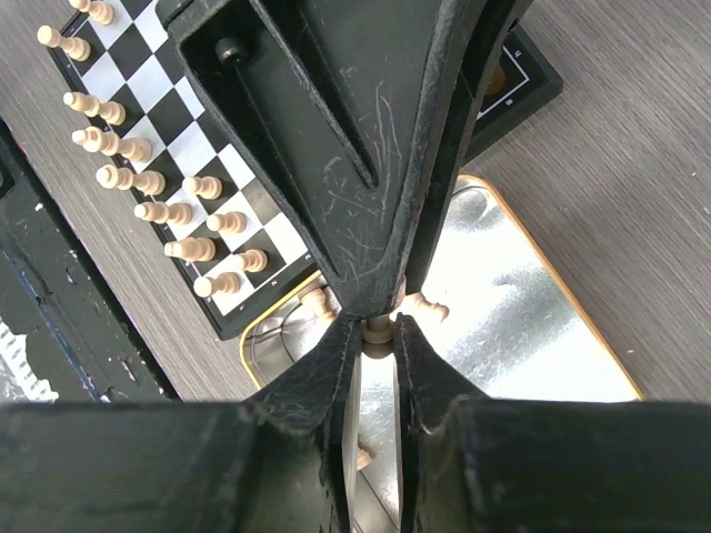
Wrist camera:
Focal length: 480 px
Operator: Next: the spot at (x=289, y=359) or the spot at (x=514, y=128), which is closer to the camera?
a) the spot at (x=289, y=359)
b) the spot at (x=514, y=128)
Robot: b
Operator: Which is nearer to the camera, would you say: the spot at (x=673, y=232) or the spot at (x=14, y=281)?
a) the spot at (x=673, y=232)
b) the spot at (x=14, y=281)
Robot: a
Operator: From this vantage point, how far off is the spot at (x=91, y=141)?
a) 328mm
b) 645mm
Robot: a
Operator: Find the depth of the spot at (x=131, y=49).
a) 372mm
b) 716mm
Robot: a
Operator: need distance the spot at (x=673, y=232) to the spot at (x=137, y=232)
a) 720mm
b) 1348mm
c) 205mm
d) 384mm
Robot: d
